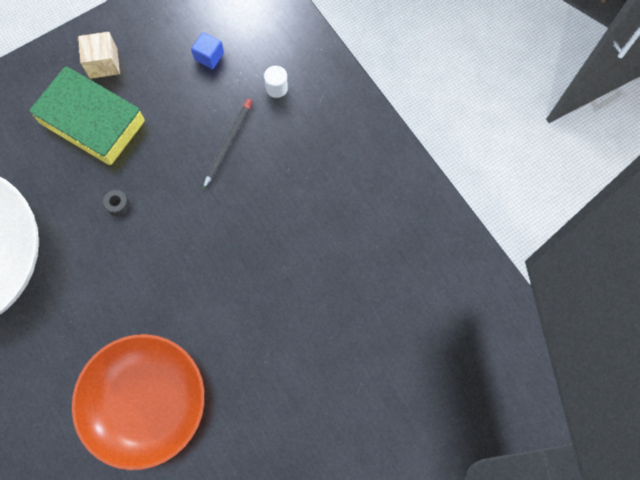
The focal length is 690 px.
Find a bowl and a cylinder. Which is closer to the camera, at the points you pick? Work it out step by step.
Bowl: at (138, 402), depth: about 75.7 cm
Cylinder: at (276, 81), depth: about 84.2 cm
Compare the depths: 75.7 < 84.2
Closer: bowl
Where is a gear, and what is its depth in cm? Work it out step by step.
Pixel: (114, 197)
Edges: (103, 203), (129, 203)
Span in the image = 129 - 103 = 26 px
Real span: about 3.1 cm
Depth = focal length * real span / span in the image = 690 * 3.1 / 26 = 82.3 cm
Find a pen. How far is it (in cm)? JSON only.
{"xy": [228, 141], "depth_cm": 84.3}
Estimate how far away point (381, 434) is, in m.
0.751
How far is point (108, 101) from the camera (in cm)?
83.4
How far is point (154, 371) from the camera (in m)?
0.767
